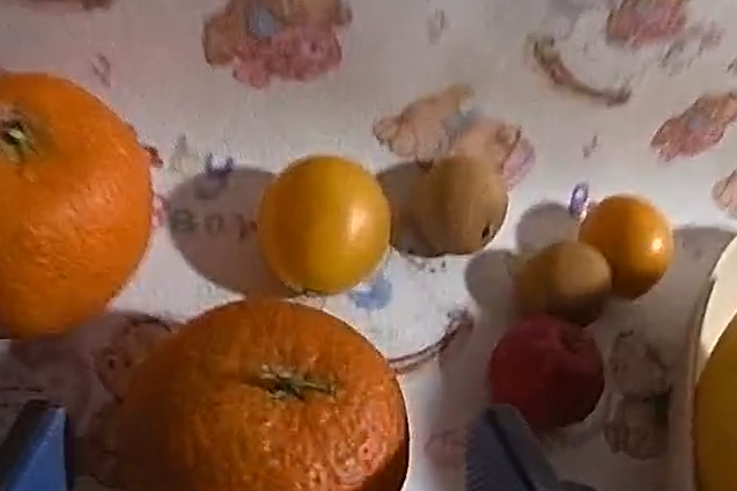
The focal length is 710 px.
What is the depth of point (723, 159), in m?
0.200
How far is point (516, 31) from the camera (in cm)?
14.8
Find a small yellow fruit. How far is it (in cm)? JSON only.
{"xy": [324, 214], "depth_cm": 14.7}
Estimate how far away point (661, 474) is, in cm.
16.3
